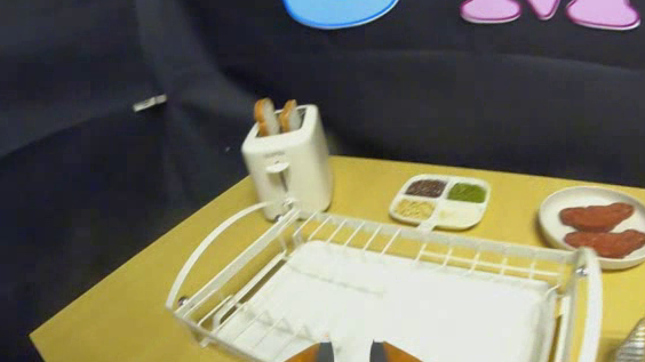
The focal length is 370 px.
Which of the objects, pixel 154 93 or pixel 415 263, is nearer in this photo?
pixel 415 263

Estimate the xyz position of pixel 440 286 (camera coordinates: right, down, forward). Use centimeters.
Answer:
(14.0, 14.4, 41.4)

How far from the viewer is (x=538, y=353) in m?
0.289

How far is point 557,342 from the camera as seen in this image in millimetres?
297

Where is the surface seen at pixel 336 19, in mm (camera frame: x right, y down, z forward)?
(24, -398, 737)

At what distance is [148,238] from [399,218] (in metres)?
0.791

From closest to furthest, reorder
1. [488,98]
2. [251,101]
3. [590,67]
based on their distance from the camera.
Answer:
[590,67], [488,98], [251,101]

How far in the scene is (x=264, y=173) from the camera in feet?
1.875

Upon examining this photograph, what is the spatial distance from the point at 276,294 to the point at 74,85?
2.685 ft

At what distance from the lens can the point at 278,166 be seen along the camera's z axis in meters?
0.557

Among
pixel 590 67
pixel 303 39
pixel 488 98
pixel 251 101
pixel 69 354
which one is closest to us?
pixel 69 354

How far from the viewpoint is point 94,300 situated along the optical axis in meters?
0.501

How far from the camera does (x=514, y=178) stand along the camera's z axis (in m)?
0.651

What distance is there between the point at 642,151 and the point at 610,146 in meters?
0.078

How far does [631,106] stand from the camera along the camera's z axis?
0.527m

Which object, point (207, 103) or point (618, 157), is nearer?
point (618, 157)

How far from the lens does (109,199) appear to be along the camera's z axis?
0.916 m

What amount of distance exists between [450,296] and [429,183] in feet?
1.051

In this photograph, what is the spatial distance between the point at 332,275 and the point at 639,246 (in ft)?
1.471

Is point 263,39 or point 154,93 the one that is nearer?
point 263,39

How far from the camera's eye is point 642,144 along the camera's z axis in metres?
0.545

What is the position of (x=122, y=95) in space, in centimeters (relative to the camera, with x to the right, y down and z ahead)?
(-55.5, -27.4, 91.1)

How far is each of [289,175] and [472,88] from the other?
41.7cm
